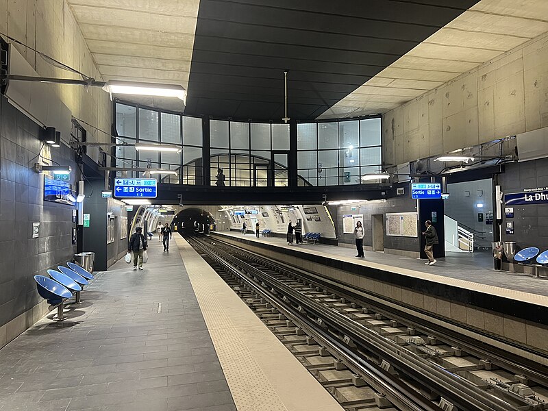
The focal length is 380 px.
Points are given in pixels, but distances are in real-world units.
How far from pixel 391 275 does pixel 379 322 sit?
92.2 inches

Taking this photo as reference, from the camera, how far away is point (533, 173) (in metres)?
10.8

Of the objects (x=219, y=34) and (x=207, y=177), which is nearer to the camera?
(x=219, y=34)

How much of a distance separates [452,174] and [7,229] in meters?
14.5

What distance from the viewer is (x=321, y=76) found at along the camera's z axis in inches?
540

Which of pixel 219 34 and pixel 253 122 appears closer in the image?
pixel 219 34

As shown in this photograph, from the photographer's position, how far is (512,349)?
641 centimetres

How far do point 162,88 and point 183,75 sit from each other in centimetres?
892

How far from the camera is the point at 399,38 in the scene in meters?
10.7

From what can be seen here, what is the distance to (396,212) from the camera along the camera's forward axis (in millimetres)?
17594

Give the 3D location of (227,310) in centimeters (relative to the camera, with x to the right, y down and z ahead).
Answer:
(-87, 199, 710)

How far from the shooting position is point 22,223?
585 centimetres

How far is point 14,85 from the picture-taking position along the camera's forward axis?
5176 millimetres

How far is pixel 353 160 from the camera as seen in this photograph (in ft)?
65.1

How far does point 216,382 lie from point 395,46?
10.7 meters

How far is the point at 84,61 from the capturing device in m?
10.9

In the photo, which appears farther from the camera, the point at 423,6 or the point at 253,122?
the point at 253,122

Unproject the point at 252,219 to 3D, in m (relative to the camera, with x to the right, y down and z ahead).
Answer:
(-2.38, 1.55, 41.47)

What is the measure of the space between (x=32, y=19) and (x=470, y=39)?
11.0 metres

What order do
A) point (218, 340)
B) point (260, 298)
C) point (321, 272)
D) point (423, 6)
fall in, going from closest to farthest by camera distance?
point (218, 340)
point (423, 6)
point (260, 298)
point (321, 272)

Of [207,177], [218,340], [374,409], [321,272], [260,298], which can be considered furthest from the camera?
[207,177]

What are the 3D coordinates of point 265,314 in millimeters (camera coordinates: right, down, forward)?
(-200, 2537, 8773)

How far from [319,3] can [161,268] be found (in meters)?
10.4
